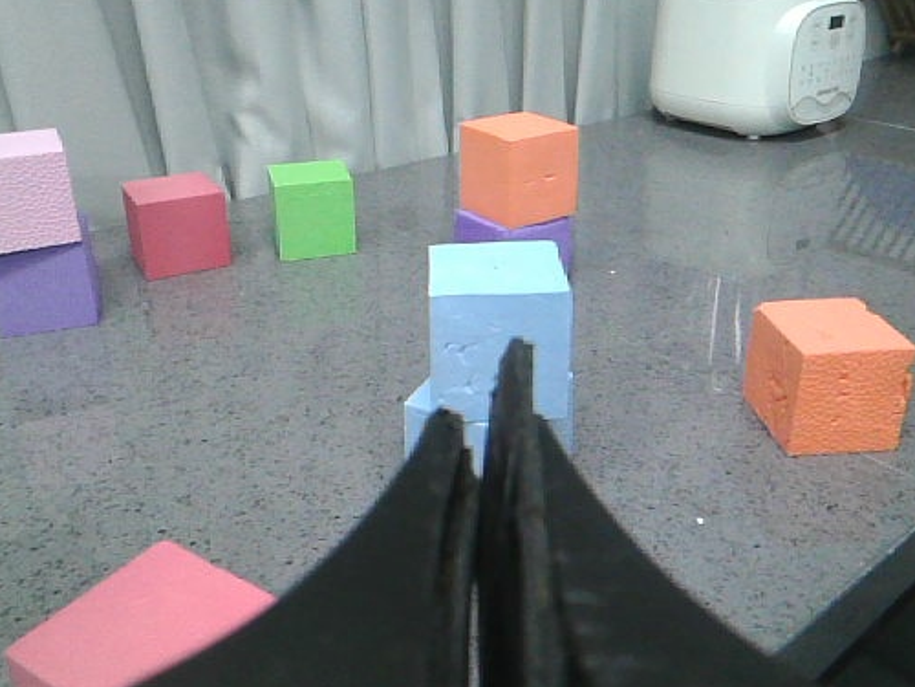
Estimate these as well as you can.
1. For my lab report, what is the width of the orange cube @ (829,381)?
Probably around 8.6 centimeters.
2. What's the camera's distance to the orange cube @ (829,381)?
Its depth is about 45.0 centimeters.
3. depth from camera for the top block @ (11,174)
About 54.4 centimeters from the camera.
